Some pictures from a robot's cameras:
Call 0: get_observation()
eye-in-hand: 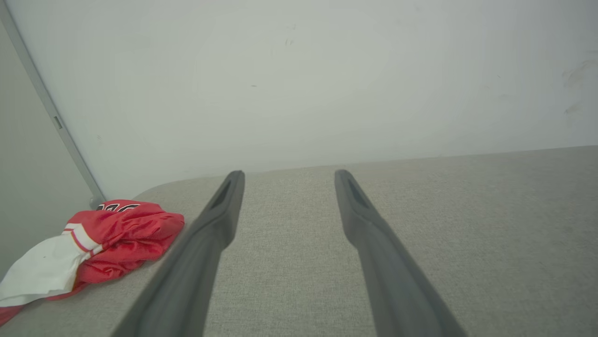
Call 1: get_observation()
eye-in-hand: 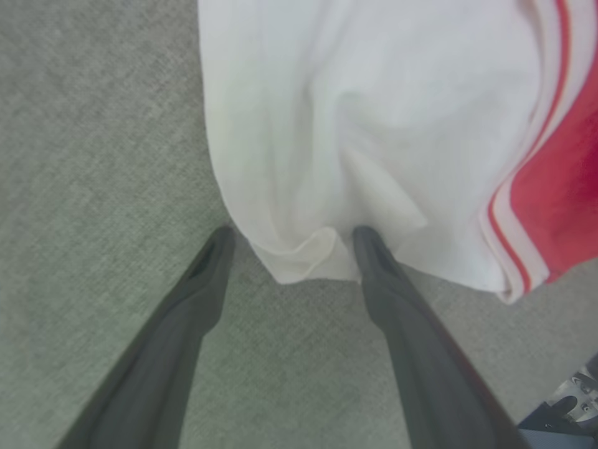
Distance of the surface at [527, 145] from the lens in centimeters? 9
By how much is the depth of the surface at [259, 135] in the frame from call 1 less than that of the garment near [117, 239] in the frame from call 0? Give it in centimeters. 18
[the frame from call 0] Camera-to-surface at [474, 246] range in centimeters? 24
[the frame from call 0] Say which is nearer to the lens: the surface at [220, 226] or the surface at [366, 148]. surface at [220, 226]
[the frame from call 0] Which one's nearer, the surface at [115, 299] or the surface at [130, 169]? surface at [115, 299]
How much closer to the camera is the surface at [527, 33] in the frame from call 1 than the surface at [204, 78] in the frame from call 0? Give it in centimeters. 51
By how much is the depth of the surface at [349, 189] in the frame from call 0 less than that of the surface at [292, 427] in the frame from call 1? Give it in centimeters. 3
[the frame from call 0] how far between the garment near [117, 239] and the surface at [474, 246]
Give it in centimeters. 42
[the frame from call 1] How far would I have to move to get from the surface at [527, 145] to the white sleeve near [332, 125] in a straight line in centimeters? 6
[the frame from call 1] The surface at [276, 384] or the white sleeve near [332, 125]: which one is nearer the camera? white sleeve near [332, 125]
